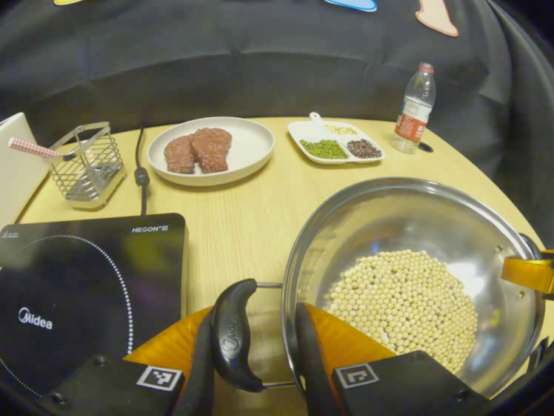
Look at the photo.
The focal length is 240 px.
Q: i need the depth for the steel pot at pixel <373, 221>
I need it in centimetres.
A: About 22.6 centimetres from the camera.
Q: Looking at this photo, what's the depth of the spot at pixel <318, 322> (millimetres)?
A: The camera is 112 millimetres from the spot at pixel <318, 322>.
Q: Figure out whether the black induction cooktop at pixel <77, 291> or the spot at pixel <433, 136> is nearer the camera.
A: Going with the black induction cooktop at pixel <77, 291>.
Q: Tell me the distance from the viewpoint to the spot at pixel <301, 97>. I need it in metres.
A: Its depth is about 0.514 metres.
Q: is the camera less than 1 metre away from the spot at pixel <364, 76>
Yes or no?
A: yes
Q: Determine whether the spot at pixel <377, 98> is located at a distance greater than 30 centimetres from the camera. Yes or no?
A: yes
